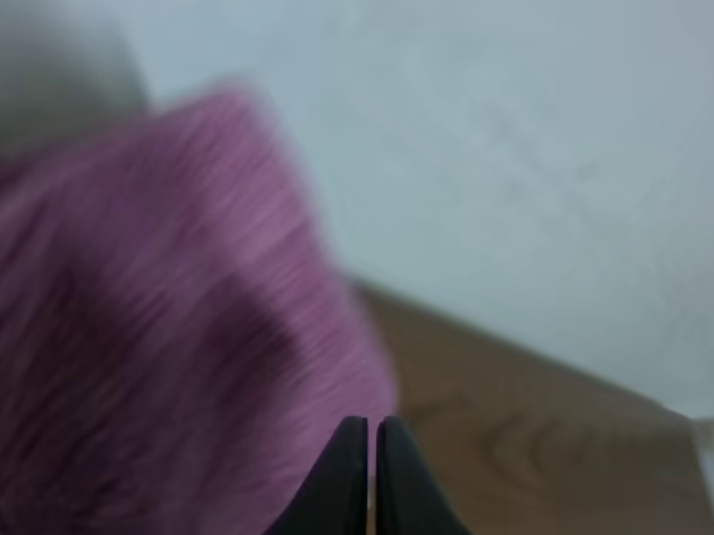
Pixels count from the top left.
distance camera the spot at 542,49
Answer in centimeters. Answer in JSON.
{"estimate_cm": 23.2}
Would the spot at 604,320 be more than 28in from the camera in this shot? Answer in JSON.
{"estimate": false}
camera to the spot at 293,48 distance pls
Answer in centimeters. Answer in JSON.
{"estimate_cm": 22.5}
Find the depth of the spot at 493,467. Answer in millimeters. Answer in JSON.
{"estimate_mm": 415}
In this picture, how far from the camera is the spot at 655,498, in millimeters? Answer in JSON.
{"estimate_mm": 697}
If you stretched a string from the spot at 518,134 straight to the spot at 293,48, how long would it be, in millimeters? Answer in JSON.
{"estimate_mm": 138}
